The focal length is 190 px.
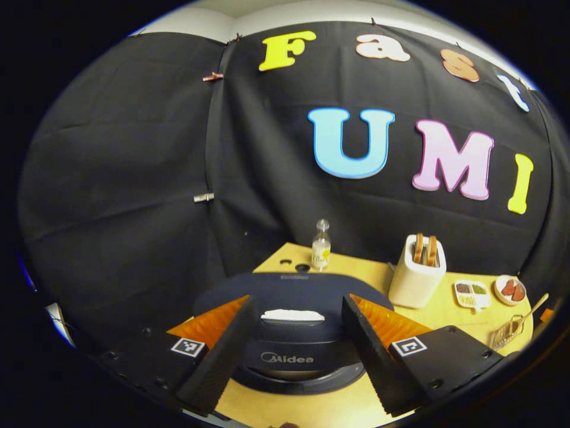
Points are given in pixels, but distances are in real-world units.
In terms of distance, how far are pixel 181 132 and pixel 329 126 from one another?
2.091 ft

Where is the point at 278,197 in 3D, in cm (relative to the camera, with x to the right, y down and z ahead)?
(-2.9, -8.1, 79.6)

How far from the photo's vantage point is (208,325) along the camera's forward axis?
0.095 metres

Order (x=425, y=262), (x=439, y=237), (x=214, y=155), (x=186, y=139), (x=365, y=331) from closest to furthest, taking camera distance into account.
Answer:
(x=365, y=331)
(x=425, y=262)
(x=439, y=237)
(x=186, y=139)
(x=214, y=155)

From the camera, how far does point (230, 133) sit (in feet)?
2.705

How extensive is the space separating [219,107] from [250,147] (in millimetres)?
331

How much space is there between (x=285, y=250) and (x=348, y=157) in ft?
1.647

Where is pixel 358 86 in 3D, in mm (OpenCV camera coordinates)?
(272, -569, 540)

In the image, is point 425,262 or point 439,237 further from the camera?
point 439,237

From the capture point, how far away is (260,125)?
74.8 centimetres

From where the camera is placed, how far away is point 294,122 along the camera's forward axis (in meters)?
0.714

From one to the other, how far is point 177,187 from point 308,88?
2.408 ft

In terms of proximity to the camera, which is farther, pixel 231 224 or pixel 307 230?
pixel 231 224

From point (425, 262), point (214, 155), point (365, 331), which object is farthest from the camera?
point (214, 155)

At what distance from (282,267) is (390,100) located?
0.827 m

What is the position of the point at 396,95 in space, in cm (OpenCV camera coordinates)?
(40.7, -51.4, 48.5)

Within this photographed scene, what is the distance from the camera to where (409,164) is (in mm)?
562

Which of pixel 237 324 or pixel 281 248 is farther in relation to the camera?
pixel 281 248

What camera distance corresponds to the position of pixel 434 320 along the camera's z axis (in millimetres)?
323

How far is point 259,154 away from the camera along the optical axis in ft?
2.559

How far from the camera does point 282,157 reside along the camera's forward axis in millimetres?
757

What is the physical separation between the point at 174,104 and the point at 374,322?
3.218ft

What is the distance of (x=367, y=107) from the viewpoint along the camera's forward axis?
1.841 ft
